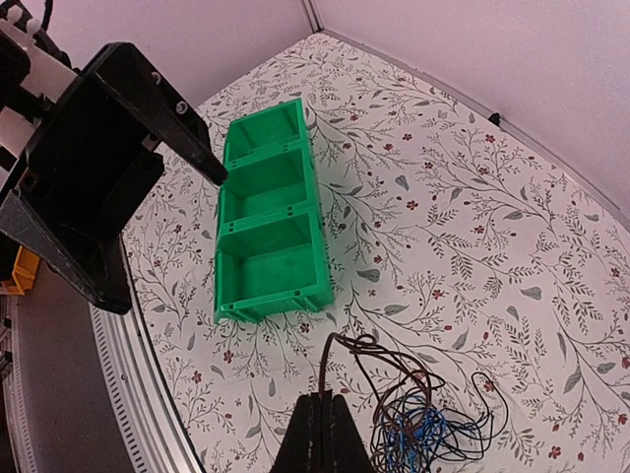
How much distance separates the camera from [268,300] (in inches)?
15.43

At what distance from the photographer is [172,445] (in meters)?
0.40

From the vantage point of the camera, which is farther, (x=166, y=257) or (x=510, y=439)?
(x=166, y=257)

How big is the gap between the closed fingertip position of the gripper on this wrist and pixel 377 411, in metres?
0.32

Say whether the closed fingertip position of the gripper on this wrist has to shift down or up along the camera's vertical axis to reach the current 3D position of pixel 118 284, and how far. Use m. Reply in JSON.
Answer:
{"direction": "up", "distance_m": 0.033}

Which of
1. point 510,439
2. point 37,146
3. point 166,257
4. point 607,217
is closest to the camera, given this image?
point 37,146

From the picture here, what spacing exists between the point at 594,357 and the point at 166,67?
1040 millimetres

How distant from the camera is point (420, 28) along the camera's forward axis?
0.55 m

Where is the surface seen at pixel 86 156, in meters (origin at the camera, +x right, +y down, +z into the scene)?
(-0.109, -0.037, 0.131)

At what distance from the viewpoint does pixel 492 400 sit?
12.88 inches

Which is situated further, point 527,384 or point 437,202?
point 437,202

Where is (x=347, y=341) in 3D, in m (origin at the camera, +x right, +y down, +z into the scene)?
(0.040, 0.136, 0.412)

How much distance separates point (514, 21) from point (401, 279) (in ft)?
1.37

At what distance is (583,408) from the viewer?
0.918 feet

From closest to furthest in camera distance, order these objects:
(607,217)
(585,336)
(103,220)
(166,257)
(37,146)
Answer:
(37,146) < (103,220) < (585,336) < (607,217) < (166,257)

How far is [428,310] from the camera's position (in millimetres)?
406

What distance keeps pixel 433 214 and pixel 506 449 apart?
0.34 m

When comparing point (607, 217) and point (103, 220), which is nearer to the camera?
point (103, 220)

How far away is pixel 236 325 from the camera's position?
47.5 centimetres

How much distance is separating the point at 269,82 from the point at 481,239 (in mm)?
612

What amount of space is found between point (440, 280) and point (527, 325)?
0.13 m

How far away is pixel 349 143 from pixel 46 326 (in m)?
0.80

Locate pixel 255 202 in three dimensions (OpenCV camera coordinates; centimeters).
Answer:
(-10.5, -5.5, 57.3)

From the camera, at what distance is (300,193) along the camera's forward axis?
553mm

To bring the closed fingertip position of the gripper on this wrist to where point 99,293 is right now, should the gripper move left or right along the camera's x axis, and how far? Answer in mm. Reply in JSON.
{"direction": "left", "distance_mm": 74}

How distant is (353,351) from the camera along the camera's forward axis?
405mm

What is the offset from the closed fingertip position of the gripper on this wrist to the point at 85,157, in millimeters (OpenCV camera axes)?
(-111, -89, 37)
